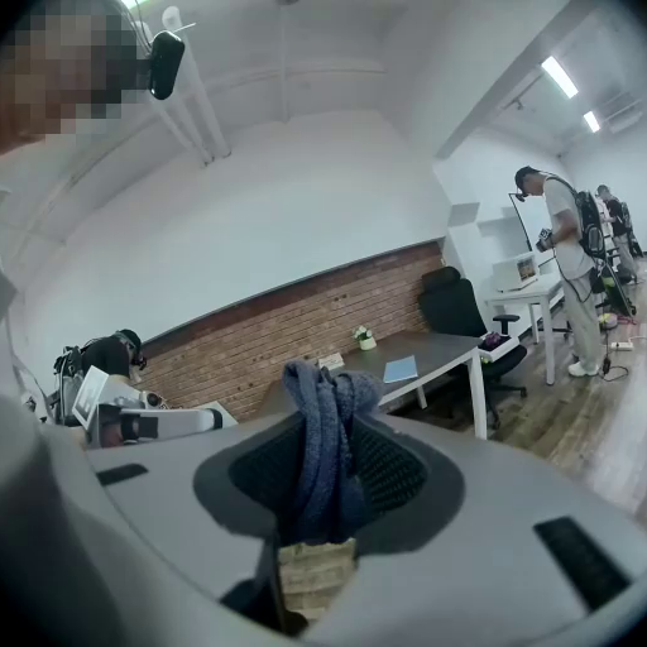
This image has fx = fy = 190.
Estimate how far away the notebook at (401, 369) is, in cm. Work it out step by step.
True size ~ 15.0 cm
Edge pixels: (384, 373), (416, 366)
Apparent size = sqrt((416 - 384)**2 + (373 - 366)**2) = 33 px
Depth = focal length * true size / apparent size = 190 * 15.0 / 33 = 86.4 cm
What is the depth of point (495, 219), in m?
1.55
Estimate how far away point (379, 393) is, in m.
0.11
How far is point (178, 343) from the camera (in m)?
1.37
